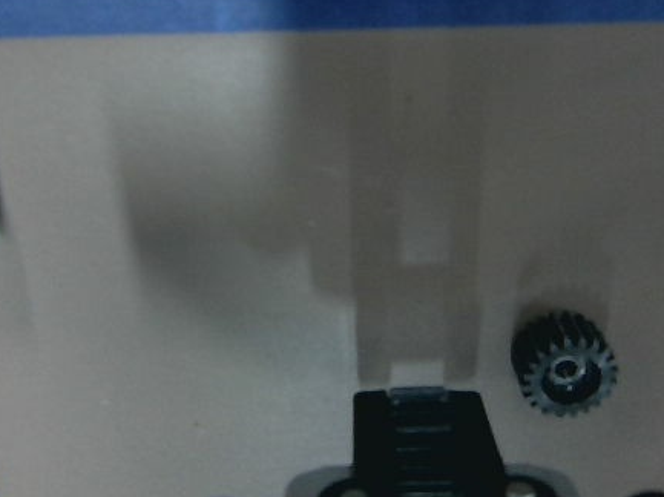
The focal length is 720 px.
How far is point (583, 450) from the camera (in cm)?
18.4
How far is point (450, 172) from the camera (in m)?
0.15
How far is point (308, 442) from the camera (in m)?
0.18
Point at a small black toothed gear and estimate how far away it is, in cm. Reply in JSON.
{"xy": [563, 361], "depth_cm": 16.4}
